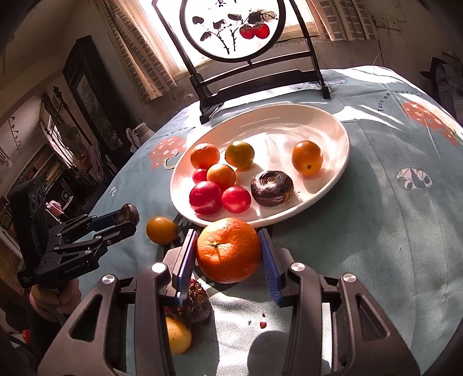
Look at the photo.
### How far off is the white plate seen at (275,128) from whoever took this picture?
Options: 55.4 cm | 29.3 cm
29.3 cm

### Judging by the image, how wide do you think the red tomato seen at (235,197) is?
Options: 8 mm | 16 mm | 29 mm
29 mm

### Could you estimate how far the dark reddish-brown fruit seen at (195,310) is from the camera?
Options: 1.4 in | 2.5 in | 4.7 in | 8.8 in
4.7 in

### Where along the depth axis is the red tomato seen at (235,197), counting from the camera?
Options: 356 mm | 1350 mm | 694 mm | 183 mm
183 mm

